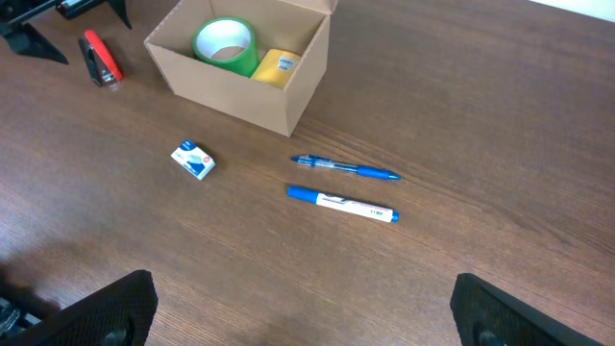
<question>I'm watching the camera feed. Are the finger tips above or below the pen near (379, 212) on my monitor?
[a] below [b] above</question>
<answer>a</answer>
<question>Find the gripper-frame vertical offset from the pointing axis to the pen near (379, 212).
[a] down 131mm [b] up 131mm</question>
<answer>a</answer>
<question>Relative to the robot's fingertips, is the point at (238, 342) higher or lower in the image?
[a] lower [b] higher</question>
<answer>a</answer>
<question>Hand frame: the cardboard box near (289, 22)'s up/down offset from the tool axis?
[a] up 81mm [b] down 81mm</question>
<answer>a</answer>
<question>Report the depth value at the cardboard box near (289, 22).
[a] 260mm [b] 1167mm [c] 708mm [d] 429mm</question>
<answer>d</answer>
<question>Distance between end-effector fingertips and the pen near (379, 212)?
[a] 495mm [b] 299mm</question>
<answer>b</answer>
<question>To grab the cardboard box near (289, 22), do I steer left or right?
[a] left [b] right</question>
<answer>a</answer>
